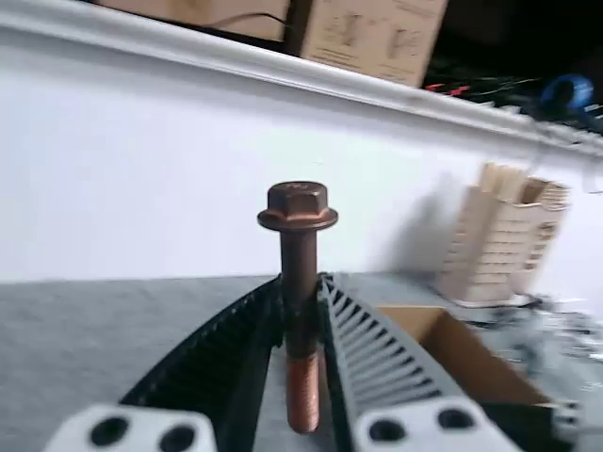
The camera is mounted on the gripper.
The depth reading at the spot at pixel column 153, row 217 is 46.8 cm.
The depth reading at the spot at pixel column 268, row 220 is 11.8 cm.
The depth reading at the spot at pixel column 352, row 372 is 9.0 cm.
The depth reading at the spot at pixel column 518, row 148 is 72.1 cm.
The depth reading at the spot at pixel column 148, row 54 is 40.3 cm.
